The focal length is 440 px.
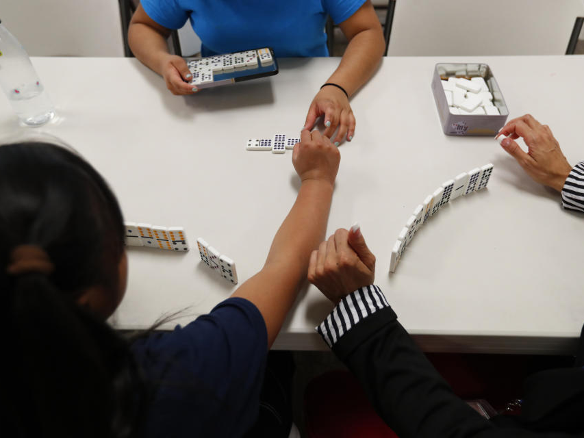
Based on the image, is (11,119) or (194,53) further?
(194,53)

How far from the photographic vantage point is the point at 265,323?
669 mm

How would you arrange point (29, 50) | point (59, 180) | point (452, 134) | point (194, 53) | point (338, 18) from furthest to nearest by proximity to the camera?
point (194, 53) > point (29, 50) > point (338, 18) > point (452, 134) > point (59, 180)

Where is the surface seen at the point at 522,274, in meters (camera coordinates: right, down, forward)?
(0.40, 0.10, 0.76)

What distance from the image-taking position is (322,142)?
926 millimetres

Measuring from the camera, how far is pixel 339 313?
2.27 ft

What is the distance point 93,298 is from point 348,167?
617 mm

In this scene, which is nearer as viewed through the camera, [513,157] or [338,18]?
[513,157]

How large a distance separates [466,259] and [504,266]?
65 millimetres

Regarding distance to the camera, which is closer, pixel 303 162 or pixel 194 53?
pixel 303 162

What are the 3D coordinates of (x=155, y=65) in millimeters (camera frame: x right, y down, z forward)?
(-367, -413, 1204)

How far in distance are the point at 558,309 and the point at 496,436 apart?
25 cm

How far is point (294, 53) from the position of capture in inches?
51.3

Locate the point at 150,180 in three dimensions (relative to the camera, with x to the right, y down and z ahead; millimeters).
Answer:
(-301, -83, 957)

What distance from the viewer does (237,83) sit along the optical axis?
1.21 meters

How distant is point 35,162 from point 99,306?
0.17 m

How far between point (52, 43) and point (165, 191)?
42.4 inches

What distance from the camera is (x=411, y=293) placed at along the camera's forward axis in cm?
75

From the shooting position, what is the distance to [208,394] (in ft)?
1.80

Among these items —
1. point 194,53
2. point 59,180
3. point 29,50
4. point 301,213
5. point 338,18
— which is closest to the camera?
point 59,180

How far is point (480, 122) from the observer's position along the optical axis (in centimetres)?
99

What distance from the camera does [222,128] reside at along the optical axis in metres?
1.07

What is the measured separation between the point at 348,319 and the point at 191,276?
0.95ft
